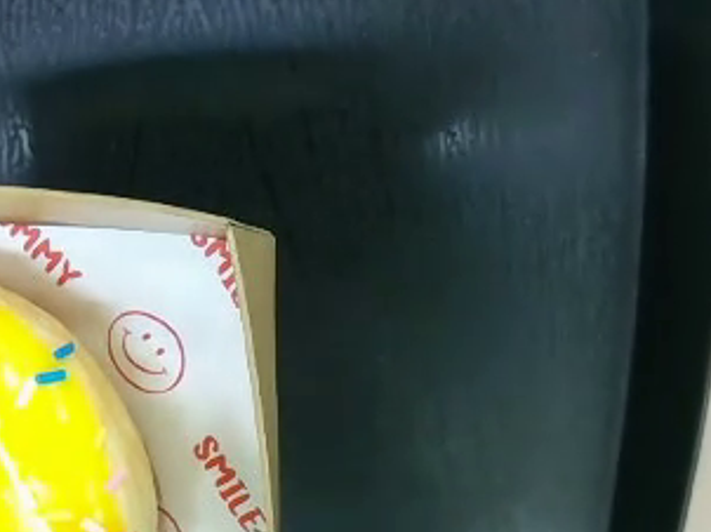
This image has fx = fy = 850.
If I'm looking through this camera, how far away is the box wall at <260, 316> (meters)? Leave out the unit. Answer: 0.144
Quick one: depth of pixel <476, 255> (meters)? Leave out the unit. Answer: 0.257
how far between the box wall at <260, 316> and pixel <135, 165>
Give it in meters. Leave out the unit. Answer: 0.123
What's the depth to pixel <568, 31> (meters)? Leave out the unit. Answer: 0.237
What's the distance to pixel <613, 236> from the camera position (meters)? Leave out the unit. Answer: 0.255
